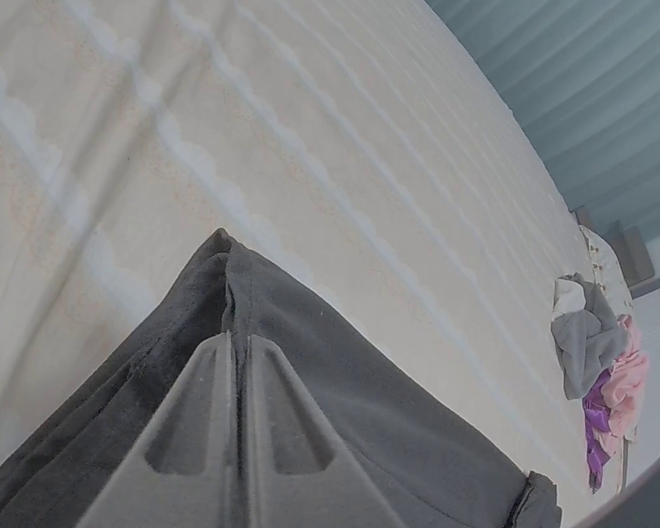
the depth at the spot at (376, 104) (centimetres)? 34.4
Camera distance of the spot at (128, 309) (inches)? 5.1
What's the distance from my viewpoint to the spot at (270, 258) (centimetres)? 19.0
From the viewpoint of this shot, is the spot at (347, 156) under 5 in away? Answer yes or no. No.
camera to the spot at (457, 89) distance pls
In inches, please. 25.0
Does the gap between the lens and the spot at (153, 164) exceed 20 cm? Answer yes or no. No.
